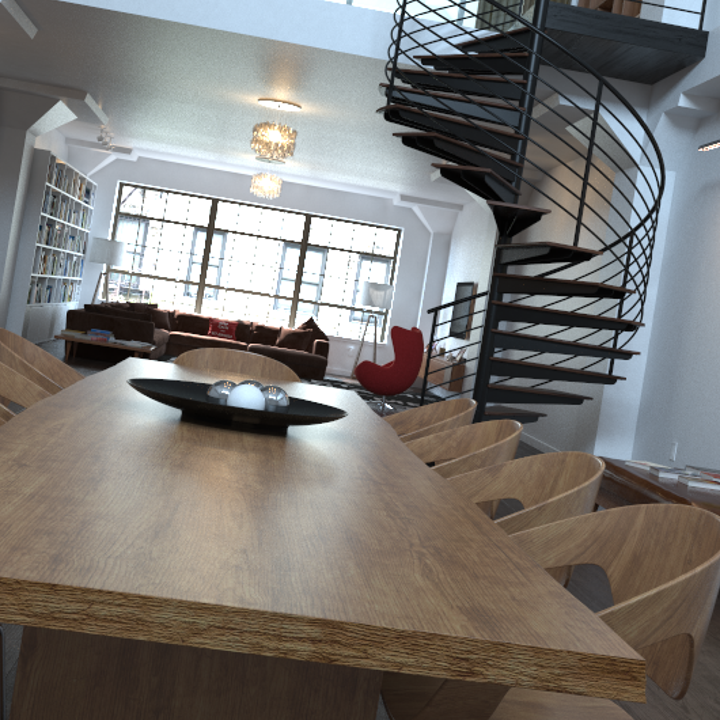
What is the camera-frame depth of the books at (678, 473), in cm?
670.8
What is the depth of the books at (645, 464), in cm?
702.0
